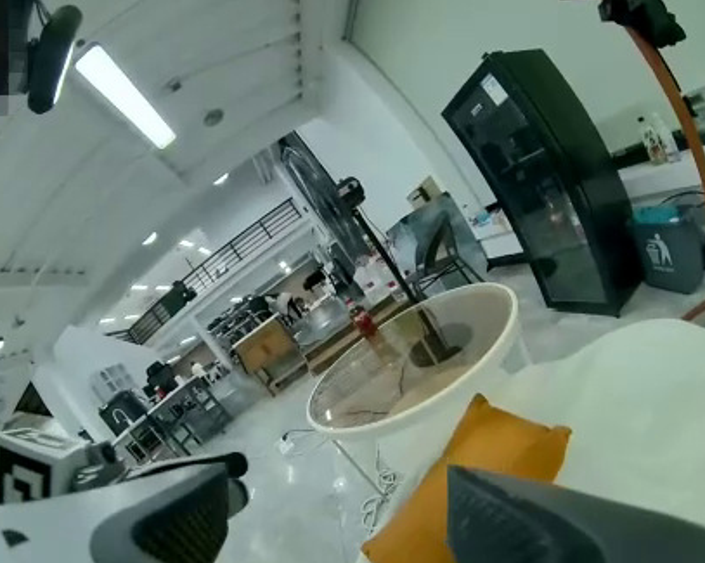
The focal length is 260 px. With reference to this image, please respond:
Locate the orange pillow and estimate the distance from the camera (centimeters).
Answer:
(421, 543), 25.6 centimeters

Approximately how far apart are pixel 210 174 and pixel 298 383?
2751 millimetres

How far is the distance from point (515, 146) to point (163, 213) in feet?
11.637

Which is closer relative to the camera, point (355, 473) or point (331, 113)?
point (355, 473)

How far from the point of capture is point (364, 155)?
121.14 inches

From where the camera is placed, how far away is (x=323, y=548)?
56.6cm

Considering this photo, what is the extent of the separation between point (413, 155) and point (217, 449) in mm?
3439

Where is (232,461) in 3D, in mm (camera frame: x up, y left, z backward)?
(-157, 107, -182)

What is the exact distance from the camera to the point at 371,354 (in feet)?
2.631

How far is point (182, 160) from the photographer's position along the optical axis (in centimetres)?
265.5

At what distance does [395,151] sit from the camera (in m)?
2.535

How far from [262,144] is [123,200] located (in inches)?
69.04

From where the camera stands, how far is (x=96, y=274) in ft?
8.619

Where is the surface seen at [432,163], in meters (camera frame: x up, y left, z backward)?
(1.029, -0.681, -2.223)

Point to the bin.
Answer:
(671,255)

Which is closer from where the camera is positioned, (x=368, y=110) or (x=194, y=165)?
(x=368, y=110)

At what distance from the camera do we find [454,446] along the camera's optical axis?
35.0cm

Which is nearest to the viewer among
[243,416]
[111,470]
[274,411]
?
[111,470]

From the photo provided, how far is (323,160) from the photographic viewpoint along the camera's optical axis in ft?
14.044
